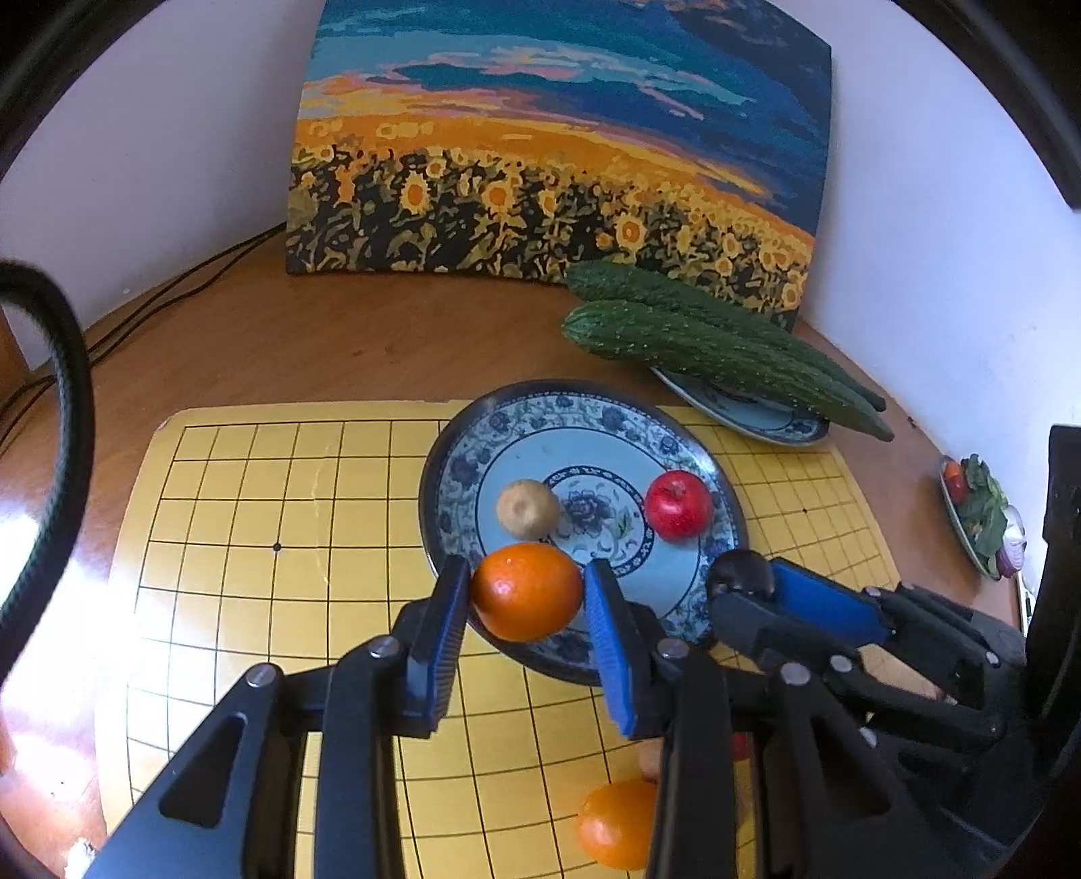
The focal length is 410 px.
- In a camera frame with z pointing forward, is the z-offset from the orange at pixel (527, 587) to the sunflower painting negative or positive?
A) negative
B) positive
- B
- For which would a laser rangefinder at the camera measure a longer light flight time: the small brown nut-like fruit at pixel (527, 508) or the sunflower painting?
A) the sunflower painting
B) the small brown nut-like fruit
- A
